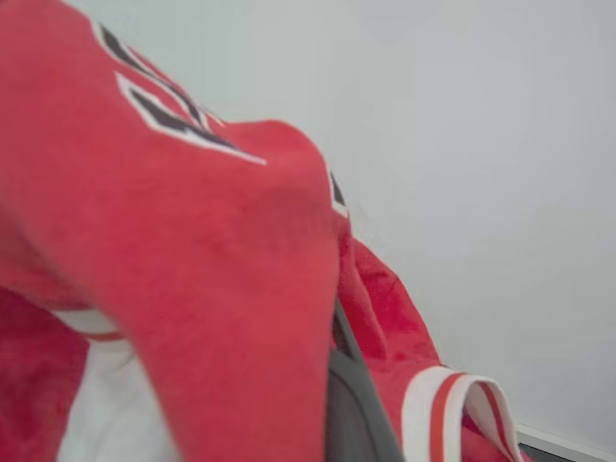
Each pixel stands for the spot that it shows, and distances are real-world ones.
Say how far the spot at pixel (543, 387) is from the spot at pixel (390, 67). Use a full sentence.

The direct distance between the spot at pixel (543, 387) and the spot at pixel (390, 67) works out to 19.1 inches.

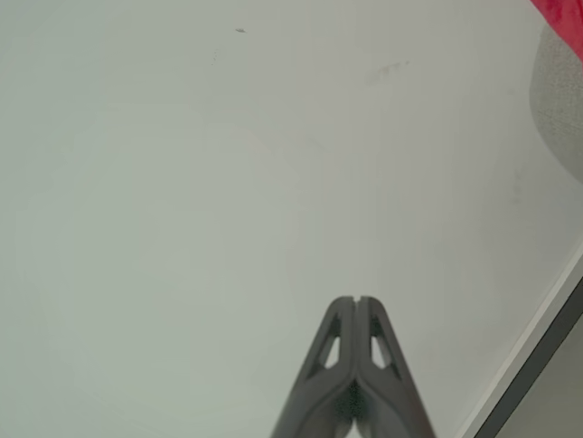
Say how far the spot at pixel (249, 209) is from the spot at pixel (531, 386). Use a full sentence.

The direct distance between the spot at pixel (249, 209) and the spot at pixel (531, 386) works out to 22.5 inches.

